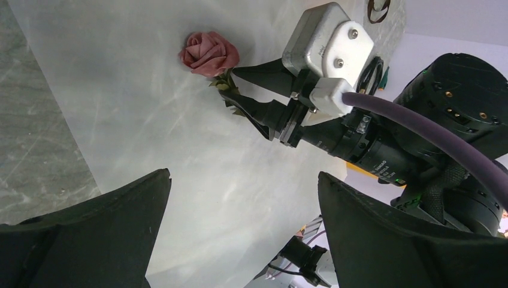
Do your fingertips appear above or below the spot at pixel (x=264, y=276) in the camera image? Above.
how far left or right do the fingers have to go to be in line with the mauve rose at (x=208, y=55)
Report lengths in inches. Left 1.4 in.
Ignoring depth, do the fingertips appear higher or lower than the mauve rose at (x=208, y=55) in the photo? Lower.
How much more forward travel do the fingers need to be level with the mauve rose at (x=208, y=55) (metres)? 0.129 m.
